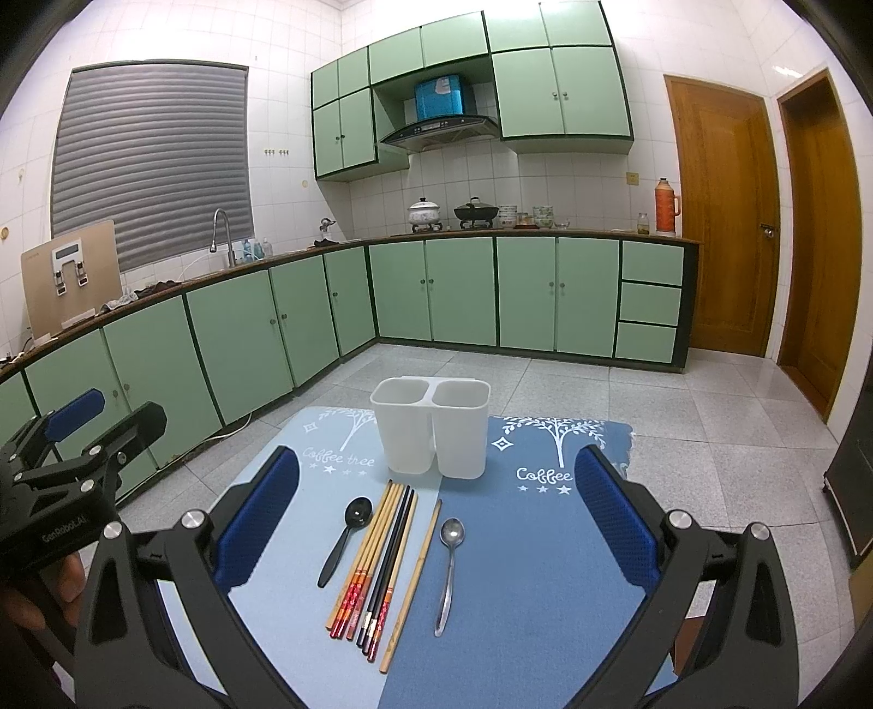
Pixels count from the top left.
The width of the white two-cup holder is 14.6 centimeters.
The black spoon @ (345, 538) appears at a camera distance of 34.5 centimeters.
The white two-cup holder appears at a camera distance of 43.3 centimeters.
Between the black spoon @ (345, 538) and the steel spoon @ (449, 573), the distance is 13.0 centimeters.
